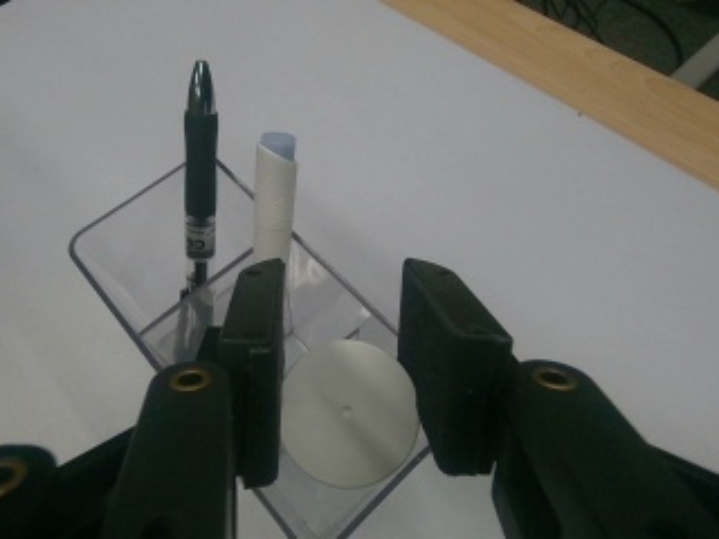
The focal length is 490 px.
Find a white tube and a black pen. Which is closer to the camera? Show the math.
White tube: at (277, 167), depth ≈ 14.1 cm
Black pen: at (201, 120), depth ≈ 16.3 cm
Comparison: 14.1 < 16.3
Closer: white tube
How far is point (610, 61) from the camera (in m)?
0.367
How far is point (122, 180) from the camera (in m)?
0.308
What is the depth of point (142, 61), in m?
0.361
